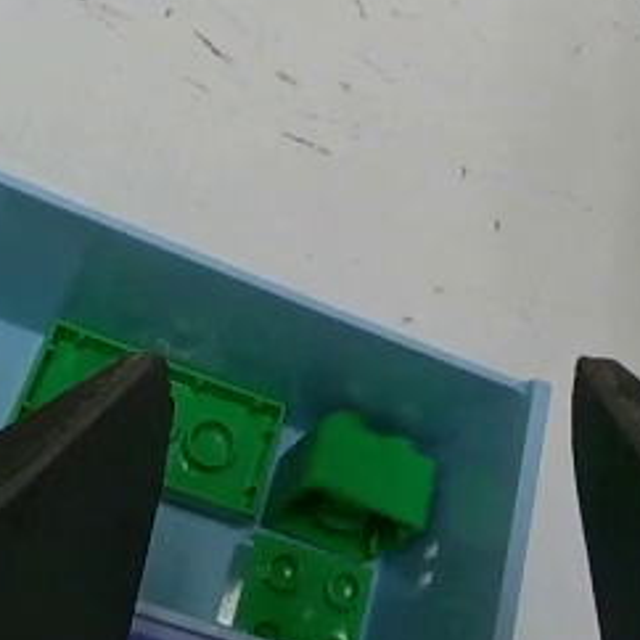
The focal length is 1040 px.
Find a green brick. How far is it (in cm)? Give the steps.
Location: (302, 596)
Edge pixels: (240, 577), (364, 617)
Apparent span = sqrt((364 - 240)^2 + (617 - 577)^2) = 130 px
True span ≈ 3.2 cm
Depth = focal length * true span / apparent span = 1040 * 3.2 / 130 = 25.6 cm
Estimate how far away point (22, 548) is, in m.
0.10
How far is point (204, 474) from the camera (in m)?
0.26
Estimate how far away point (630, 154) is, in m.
0.39
